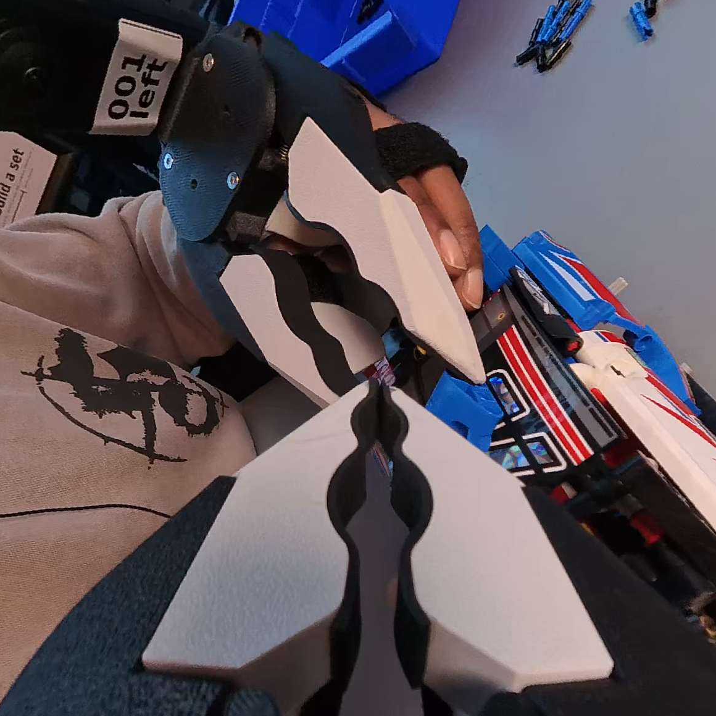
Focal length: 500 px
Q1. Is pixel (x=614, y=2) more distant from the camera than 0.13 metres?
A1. Yes

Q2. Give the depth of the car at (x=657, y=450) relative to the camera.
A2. 0.13 metres

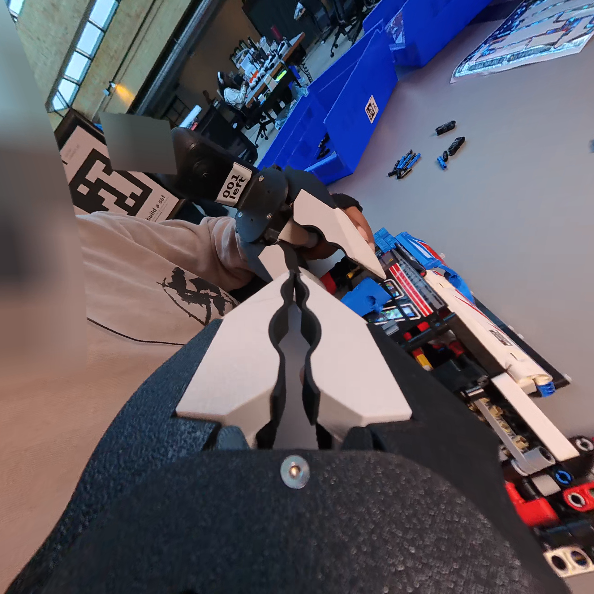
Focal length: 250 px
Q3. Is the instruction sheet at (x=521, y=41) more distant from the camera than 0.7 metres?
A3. No

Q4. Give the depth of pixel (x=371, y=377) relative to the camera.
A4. 0.07 metres

